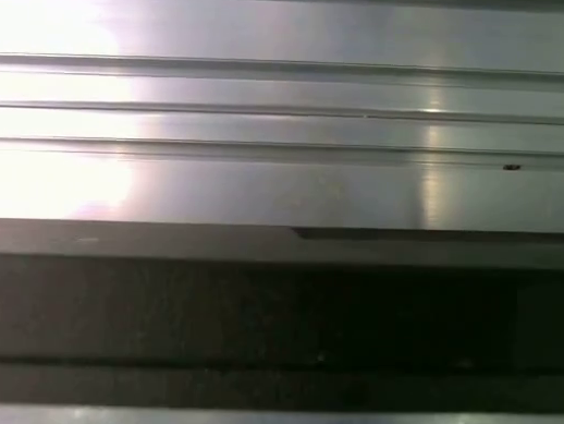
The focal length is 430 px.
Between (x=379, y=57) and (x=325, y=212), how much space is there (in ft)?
0.27

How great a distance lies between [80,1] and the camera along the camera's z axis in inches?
8.19

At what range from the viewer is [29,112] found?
0.21 m

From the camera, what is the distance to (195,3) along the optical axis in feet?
0.69

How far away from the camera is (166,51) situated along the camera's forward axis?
21.0cm

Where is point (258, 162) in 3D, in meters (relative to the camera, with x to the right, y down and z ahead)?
(-0.012, -0.025, 0.217)

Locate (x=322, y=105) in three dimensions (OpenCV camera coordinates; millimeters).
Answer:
(20, -53, 215)

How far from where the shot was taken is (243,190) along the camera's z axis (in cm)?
21.8

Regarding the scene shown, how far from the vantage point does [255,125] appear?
0.22 m

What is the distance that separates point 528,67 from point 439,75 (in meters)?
0.05

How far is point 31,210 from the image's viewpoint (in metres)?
0.22

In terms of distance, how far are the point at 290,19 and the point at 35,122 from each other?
0.14 m

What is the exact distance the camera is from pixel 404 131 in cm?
21.7

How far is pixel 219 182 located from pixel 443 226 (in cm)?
11.6

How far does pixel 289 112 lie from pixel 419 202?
0.08 metres

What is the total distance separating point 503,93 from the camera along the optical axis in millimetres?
215

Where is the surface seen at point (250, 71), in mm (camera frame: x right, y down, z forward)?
(-15, -69, 213)
